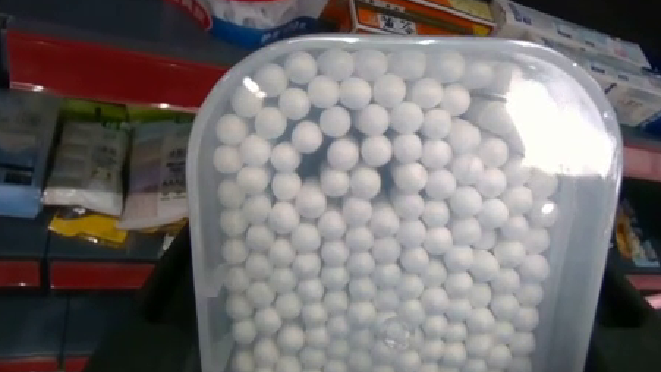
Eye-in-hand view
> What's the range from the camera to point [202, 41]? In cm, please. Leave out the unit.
37.6
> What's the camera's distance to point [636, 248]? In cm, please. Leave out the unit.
112.0
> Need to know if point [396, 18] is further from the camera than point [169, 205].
no
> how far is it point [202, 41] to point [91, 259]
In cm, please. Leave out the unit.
43.9
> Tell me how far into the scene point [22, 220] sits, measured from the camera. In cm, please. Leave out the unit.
66.3
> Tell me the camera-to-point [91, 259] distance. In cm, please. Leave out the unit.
67.6
